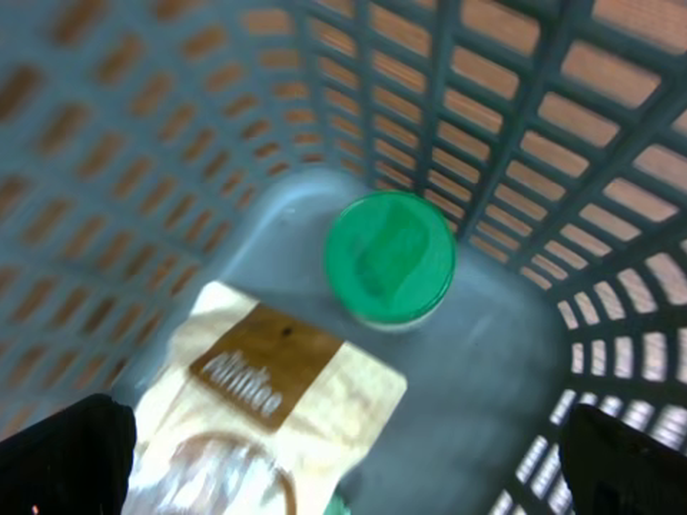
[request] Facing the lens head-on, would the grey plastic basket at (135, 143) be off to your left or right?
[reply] right
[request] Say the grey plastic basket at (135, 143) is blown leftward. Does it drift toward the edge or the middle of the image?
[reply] the edge
